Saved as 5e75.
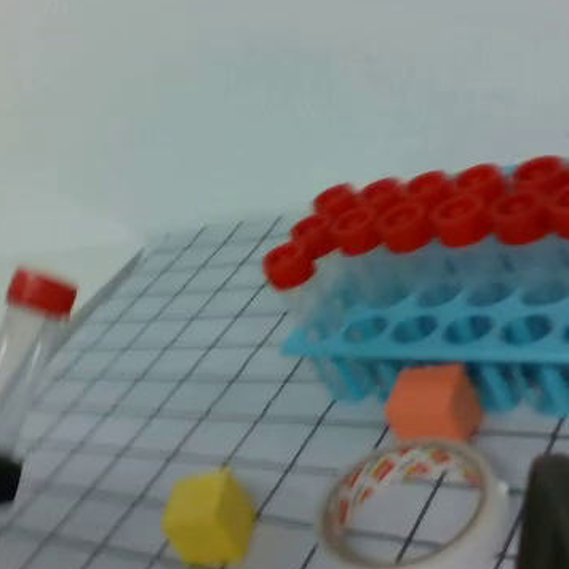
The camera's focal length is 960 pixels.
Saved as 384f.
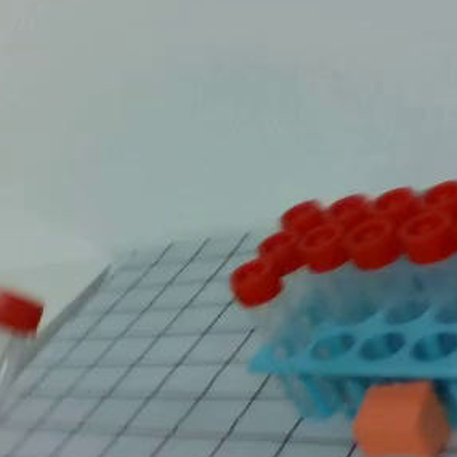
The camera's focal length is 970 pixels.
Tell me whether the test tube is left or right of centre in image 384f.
right

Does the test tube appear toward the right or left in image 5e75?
right

